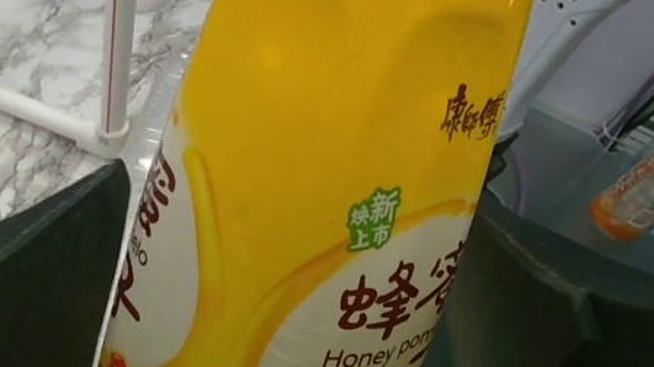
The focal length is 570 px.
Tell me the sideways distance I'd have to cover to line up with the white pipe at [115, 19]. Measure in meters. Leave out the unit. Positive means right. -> -0.146
